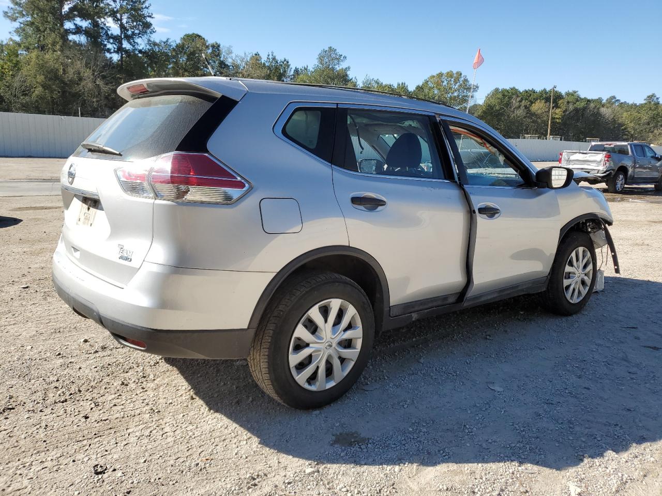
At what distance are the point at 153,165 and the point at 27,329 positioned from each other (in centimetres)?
236

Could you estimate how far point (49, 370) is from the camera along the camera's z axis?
3.40 m

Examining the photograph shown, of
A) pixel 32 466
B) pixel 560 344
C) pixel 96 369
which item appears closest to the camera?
pixel 32 466

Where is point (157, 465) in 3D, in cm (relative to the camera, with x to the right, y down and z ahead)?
(-84, 105, 252)

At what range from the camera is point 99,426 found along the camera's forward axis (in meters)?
2.83

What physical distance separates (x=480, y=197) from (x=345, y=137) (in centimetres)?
120

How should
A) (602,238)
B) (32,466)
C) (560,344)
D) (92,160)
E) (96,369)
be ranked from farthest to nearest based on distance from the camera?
(602,238) → (560,344) → (96,369) → (92,160) → (32,466)

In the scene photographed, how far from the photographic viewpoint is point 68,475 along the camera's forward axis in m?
2.41

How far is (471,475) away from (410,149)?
2090 millimetres

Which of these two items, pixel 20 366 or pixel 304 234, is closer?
pixel 304 234

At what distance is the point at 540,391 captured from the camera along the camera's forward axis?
11.2ft

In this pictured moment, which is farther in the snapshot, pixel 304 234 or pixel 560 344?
pixel 560 344

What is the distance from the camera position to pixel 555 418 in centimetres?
307

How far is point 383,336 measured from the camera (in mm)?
4281

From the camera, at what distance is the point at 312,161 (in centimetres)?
290

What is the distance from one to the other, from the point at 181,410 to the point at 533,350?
106 inches

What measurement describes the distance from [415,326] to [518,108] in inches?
3216

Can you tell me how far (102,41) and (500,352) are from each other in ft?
190

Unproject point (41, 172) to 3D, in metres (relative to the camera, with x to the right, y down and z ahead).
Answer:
(-10.25, -2.68, 18.47)

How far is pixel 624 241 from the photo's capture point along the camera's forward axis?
8805mm

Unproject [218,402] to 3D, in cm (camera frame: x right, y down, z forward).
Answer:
(-68, 93, 314)

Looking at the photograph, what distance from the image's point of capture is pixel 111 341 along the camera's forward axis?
12.8 feet

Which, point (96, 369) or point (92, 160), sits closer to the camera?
point (92, 160)
